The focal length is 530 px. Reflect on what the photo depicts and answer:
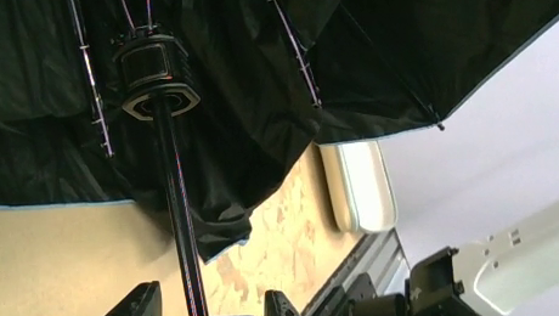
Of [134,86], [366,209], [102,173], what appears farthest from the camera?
[366,209]

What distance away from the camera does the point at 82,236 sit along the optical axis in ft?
1.020

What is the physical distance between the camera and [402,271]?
83.4cm

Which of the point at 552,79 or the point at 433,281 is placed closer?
the point at 433,281

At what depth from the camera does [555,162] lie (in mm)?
749

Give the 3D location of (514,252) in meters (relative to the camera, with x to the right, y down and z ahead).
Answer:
(0.209, 0.085, 0.477)

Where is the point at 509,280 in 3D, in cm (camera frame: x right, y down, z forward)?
(20.7, 11.1, 47.8)

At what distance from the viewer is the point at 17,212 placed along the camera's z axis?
278 mm

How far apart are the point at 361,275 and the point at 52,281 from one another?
457 millimetres

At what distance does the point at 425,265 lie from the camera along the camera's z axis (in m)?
0.541

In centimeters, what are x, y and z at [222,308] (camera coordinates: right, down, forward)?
(-4.6, 12.0, 41.0)

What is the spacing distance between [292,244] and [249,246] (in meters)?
0.083

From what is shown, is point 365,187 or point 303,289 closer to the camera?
point 303,289

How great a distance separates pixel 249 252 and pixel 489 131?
0.459 m

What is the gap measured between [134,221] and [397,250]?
0.587 metres

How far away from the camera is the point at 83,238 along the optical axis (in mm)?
312

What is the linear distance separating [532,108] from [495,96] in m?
0.051

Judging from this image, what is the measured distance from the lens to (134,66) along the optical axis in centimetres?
13.1

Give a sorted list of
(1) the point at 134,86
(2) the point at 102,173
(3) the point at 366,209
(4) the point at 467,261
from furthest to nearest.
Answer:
(3) the point at 366,209, (4) the point at 467,261, (2) the point at 102,173, (1) the point at 134,86

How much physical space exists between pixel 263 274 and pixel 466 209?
0.441 meters

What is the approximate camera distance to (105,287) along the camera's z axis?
313 mm

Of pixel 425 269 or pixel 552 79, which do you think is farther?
pixel 552 79

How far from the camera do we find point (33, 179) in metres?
0.287
